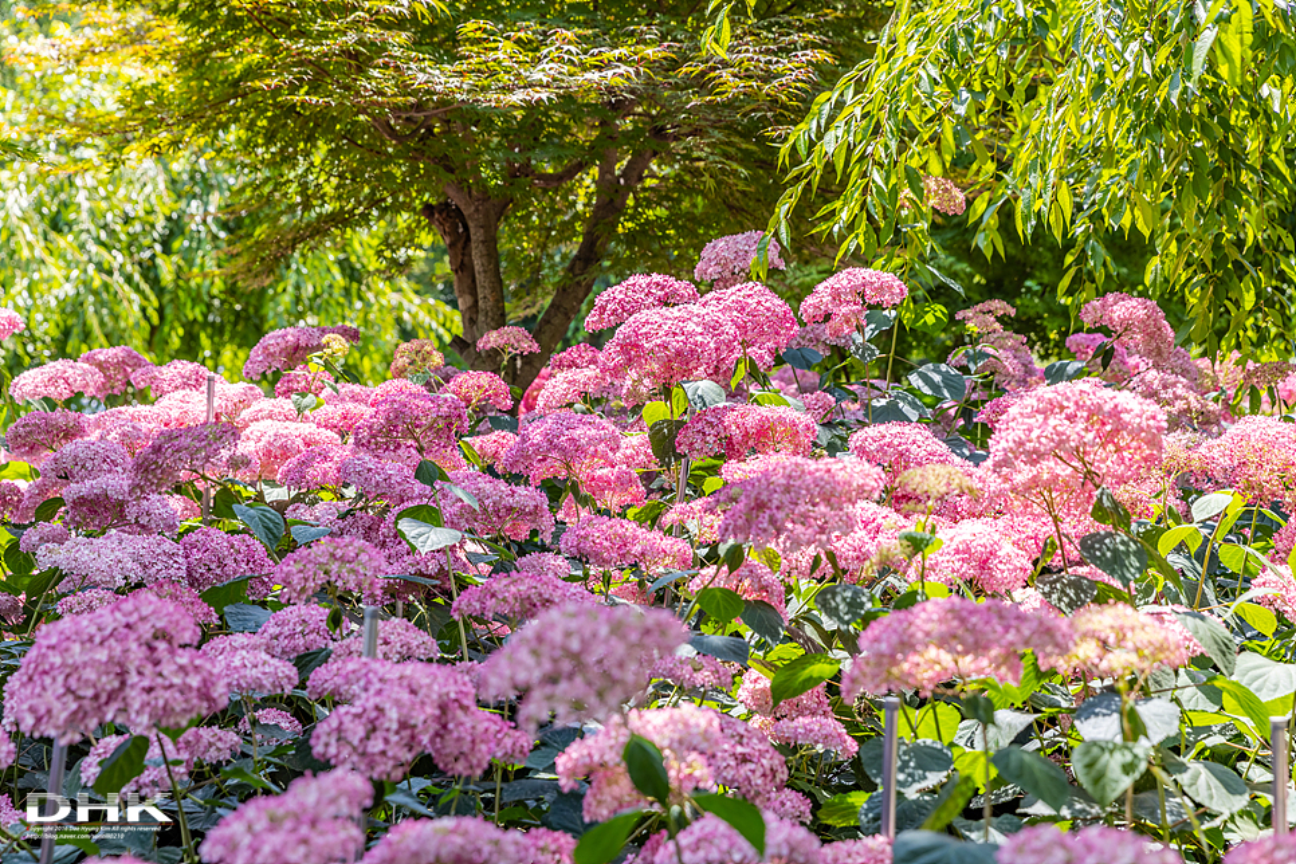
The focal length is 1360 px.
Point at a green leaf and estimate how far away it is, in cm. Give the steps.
Location: (1108, 768)
Edge pixels: (1076, 774), (1146, 760)
Apparent size = sqrt((1146 - 1076)^2 + (774 - 760)^2) = 71 px
Physical size ≈ 6.7 cm
Depth = focal length * physical size / apparent size = 1360 * 6.7 / 71 = 128.3 cm
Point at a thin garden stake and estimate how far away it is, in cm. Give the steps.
Location: (890, 762)
Edge pixels: (887, 839), (891, 696)
Apparent size = sqrt((891 - 887)^2 + (839 - 696)^2) = 143 px
Physical size ≈ 13.7 cm
Depth = focal length * physical size / apparent size = 1360 * 13.7 / 143 = 130.3 cm
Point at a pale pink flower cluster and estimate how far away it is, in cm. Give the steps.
Location: (951, 645)
Edge pixels: (847, 667), (1067, 627)
Apparent size = sqrt((1067 - 847)^2 + (667 - 627)^2) = 224 px
Physical size ≈ 21.4 cm
Depth = focal length * physical size / apparent size = 1360 * 21.4 / 224 = 129.9 cm
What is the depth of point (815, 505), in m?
1.58
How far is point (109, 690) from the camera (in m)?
1.24
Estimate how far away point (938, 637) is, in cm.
129.7
